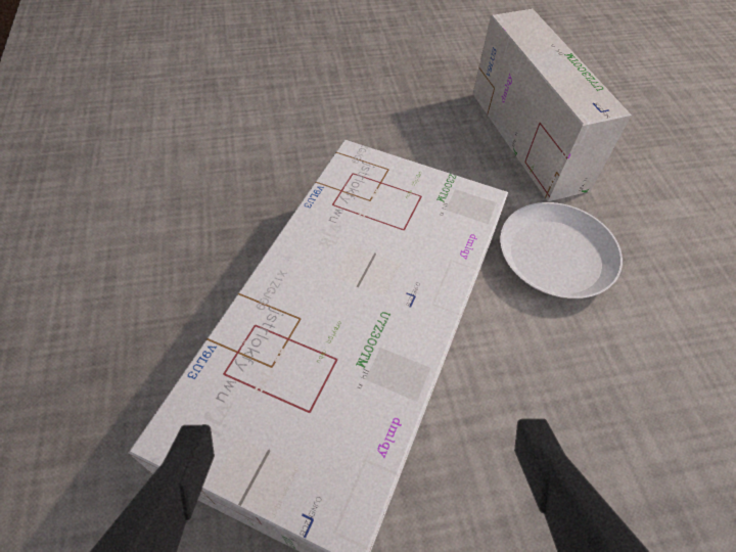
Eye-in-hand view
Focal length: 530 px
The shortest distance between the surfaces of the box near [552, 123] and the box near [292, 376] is 58 mm.
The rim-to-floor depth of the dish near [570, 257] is 9 mm.
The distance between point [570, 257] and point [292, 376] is 197 mm.
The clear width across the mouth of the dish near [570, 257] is 72 mm.
